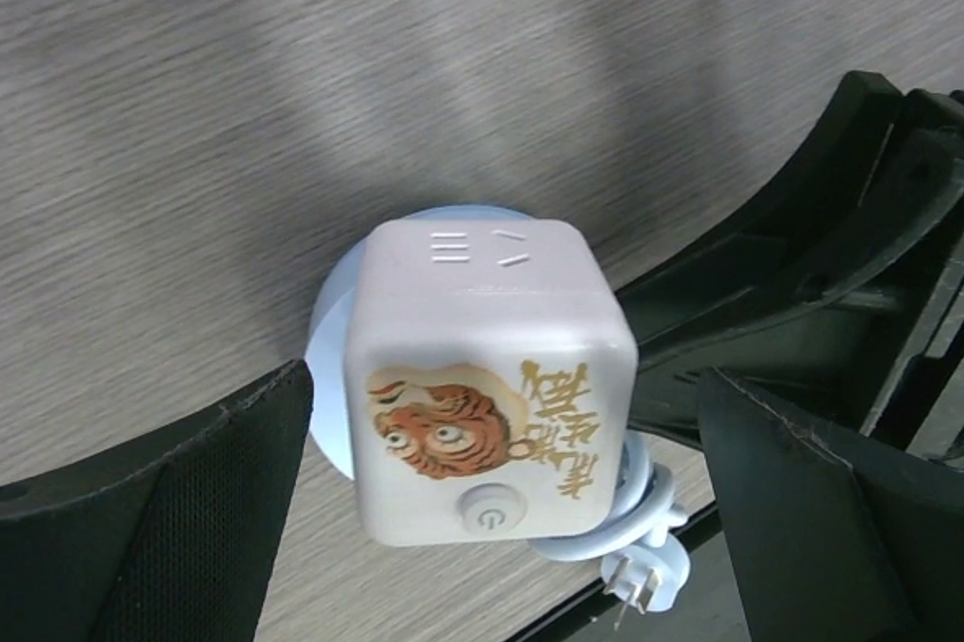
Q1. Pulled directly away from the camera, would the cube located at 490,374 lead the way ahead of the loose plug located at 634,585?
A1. no

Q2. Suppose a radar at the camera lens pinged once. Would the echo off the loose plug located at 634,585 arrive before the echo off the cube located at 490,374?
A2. no

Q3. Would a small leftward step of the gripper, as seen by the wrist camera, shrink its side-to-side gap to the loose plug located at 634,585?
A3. no

